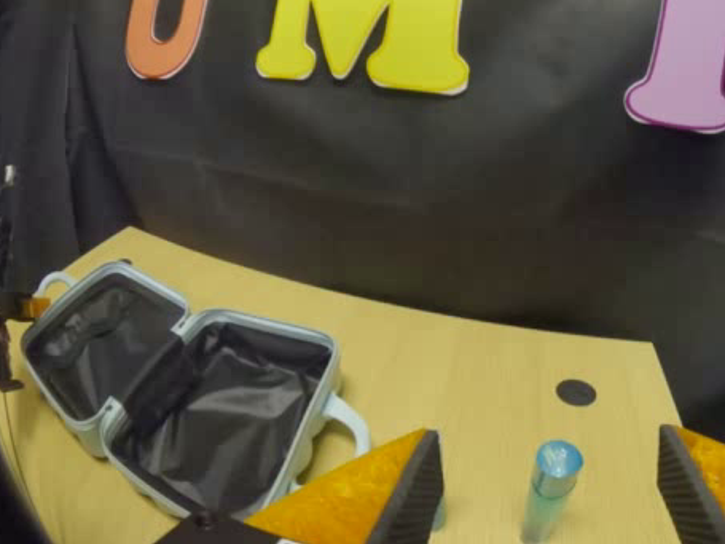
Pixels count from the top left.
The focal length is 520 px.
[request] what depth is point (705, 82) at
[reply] about 529 millimeters
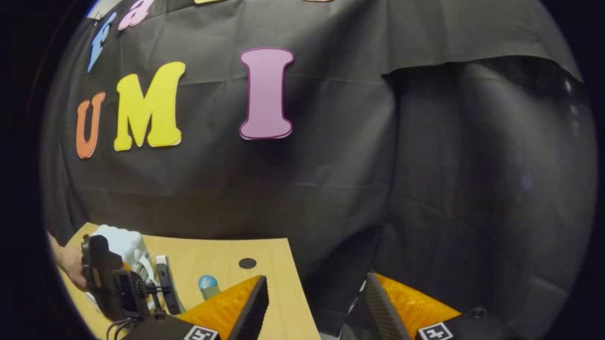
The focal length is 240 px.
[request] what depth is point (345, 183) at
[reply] about 812 millimeters
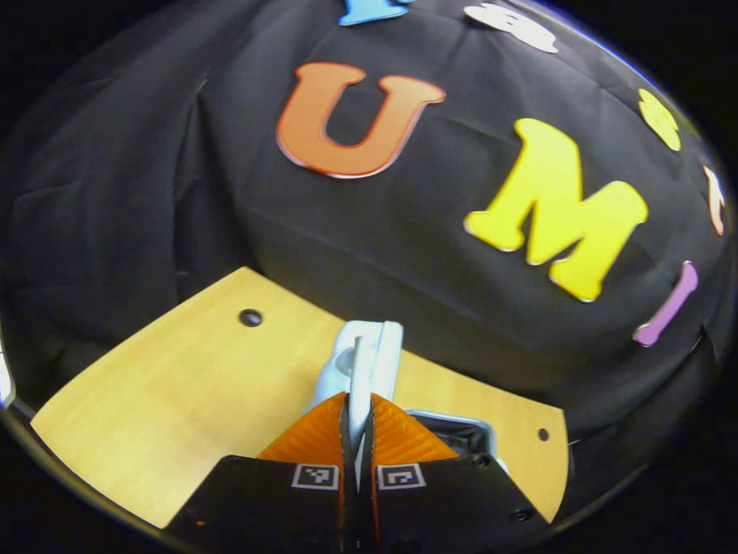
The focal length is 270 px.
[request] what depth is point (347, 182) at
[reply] about 462 millimeters
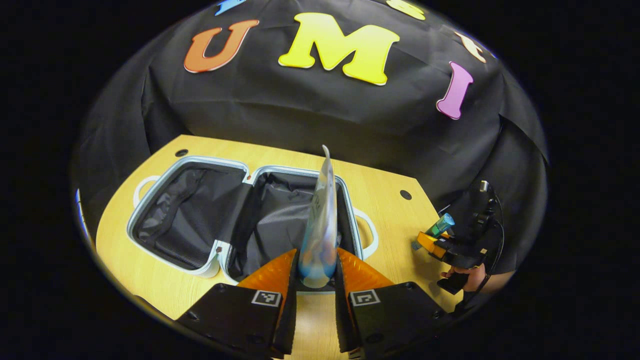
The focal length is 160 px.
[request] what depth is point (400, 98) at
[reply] about 389 millimeters
